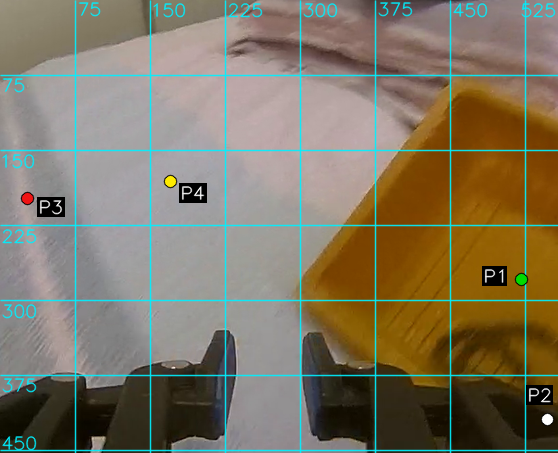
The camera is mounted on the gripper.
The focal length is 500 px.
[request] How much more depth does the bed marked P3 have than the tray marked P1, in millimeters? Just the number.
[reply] 212
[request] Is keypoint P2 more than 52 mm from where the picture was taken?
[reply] Yep
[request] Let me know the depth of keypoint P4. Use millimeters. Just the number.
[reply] 556
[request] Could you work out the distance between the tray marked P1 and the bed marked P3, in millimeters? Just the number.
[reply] 524
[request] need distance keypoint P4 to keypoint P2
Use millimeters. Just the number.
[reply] 517
